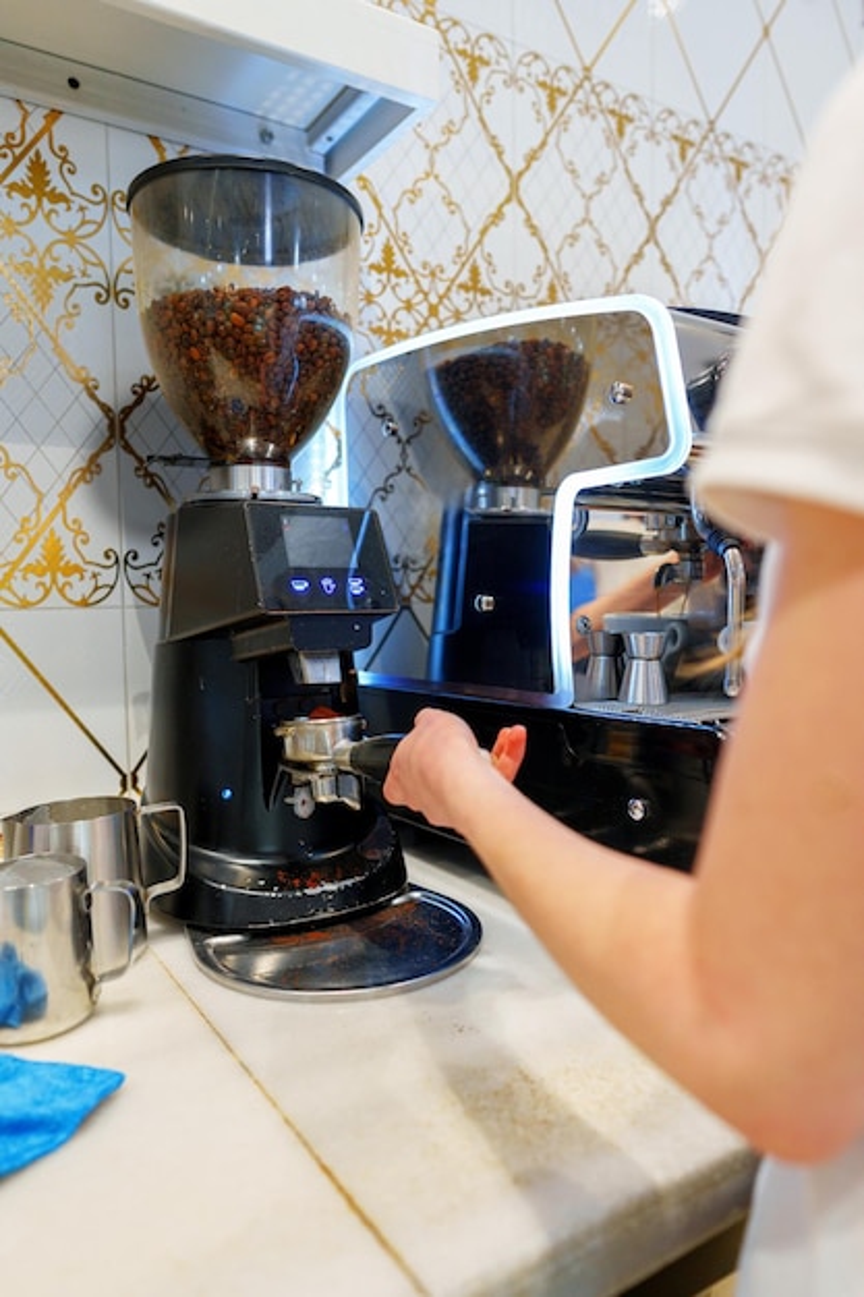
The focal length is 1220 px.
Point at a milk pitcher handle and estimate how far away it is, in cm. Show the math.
Pixel: (181, 848)
Endpoints: (164, 894), (173, 802)
Apparent size = √((173 - 164)² + (894 - 802)²) = 92 px
Real size ≈ 6.5 cm
Distance from the camera = focal length · real size / apparent size = 1220 · 6.5 / 92 = 86.2 cm
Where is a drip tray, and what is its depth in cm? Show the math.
Pixel: (347, 952)
Endpoints: (204, 970), (481, 933)
Apparent size = √((481 - 204)² + (970 - 933)²) = 279 px
Real size ≈ 19.3 cm
Distance from the camera = focal length · real size / apparent size = 1220 · 19.3 / 279 = 84.4 cm
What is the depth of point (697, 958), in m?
0.471
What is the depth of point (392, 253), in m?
1.260
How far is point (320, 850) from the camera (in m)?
0.894
